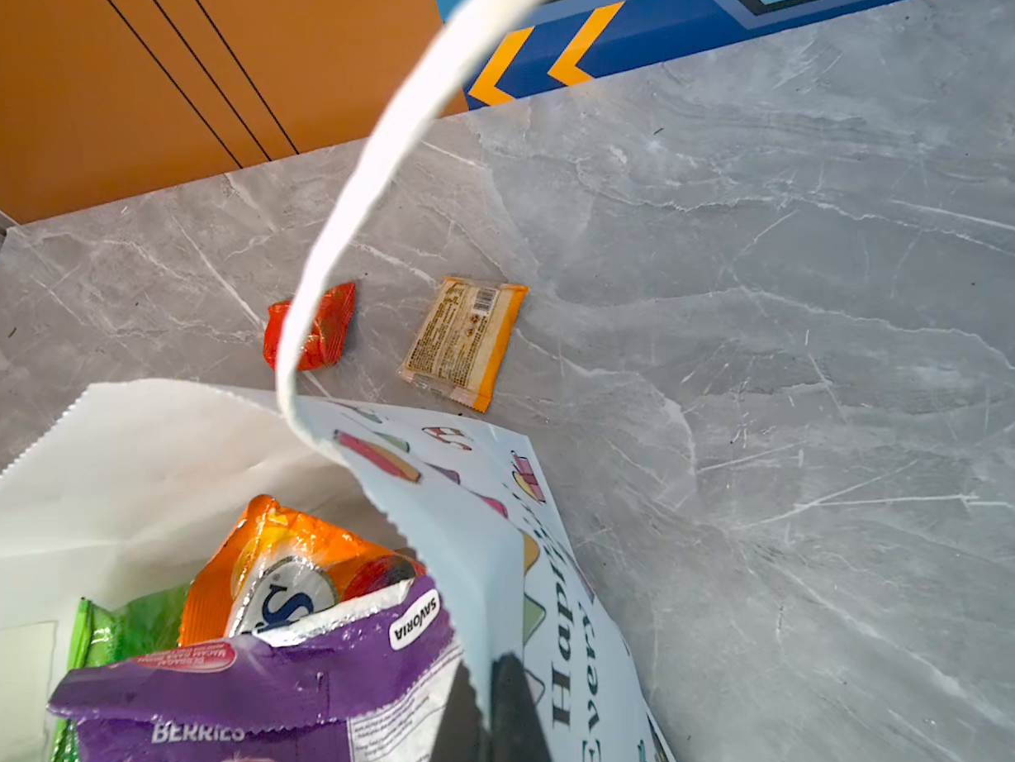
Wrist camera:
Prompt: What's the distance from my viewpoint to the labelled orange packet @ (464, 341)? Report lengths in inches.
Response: 17.5 in.

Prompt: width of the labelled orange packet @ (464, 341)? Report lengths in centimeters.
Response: 7.3 cm.

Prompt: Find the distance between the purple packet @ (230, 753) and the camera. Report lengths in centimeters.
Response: 14.3 cm.

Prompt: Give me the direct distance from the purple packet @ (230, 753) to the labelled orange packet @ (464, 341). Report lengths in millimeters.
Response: 324 mm.

